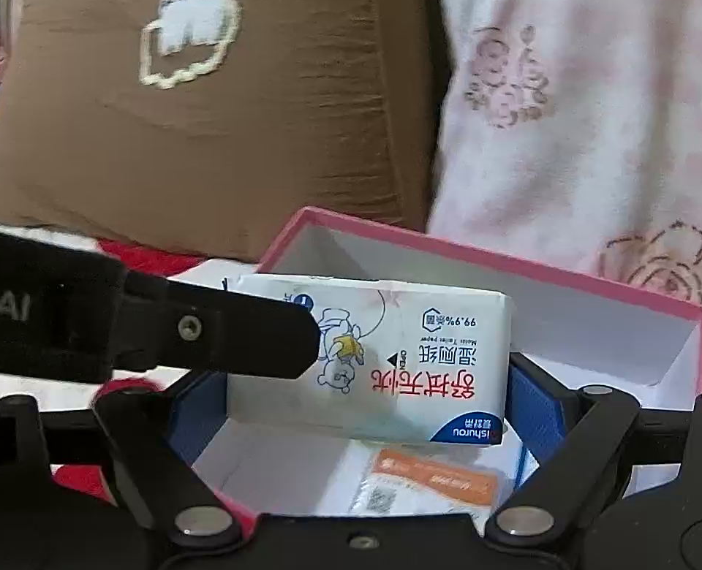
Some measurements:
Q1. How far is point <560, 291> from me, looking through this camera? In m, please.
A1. 0.327 m

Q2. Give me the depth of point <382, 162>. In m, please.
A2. 0.403 m

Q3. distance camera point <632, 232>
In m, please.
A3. 0.306 m

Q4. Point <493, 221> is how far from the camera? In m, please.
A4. 0.371 m

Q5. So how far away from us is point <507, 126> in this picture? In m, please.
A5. 0.333 m

